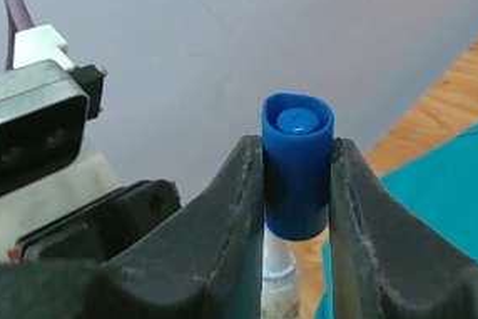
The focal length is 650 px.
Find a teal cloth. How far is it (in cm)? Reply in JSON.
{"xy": [473, 187], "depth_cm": 60.2}
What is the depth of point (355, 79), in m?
0.867
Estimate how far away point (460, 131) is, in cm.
73.6
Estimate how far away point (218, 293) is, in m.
0.066
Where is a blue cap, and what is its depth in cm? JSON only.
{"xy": [296, 121], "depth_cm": 13.6}
